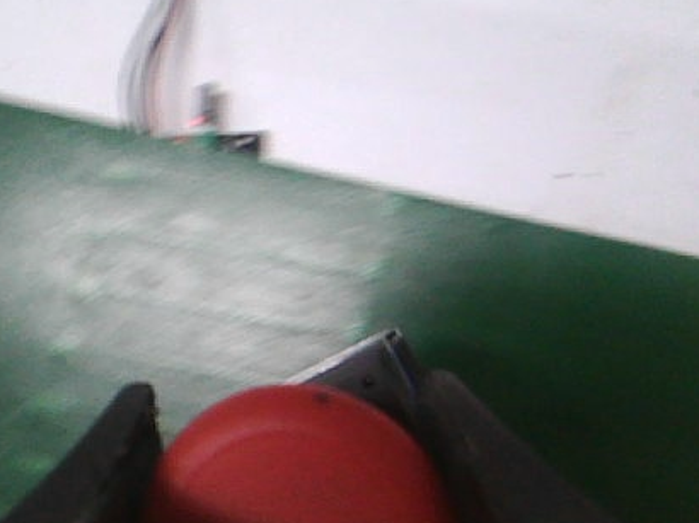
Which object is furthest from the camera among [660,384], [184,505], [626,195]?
[626,195]

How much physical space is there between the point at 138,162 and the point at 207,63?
8.7 centimetres

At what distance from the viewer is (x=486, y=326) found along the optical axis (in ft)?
0.672

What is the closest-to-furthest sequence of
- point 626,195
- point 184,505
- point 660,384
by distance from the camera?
point 184,505, point 660,384, point 626,195

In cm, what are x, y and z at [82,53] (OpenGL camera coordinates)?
(-9.6, 7.5, -29.3)

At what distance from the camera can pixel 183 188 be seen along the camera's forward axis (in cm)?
21.3

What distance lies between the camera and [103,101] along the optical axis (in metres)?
0.291

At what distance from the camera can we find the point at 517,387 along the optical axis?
0.668ft

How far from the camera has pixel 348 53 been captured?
28.6 cm

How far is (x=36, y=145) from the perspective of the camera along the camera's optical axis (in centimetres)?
21.7

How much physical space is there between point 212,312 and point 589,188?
13.3 cm

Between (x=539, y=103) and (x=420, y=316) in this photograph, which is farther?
(x=539, y=103)

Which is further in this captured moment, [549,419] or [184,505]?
[549,419]

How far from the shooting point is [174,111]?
0.289m

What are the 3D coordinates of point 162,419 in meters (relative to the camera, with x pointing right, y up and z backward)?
(-0.047, -0.040, -0.210)

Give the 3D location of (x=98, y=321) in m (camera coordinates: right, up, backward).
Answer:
(-0.065, -0.015, -0.213)

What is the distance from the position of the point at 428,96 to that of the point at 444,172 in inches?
1.05

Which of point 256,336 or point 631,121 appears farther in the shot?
point 631,121

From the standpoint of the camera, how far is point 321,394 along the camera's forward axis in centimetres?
10.1

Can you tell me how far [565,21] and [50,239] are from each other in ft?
0.587

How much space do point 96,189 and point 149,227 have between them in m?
0.018

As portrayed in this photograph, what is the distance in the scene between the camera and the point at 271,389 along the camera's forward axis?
0.334ft

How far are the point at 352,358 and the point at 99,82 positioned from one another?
19.3 centimetres
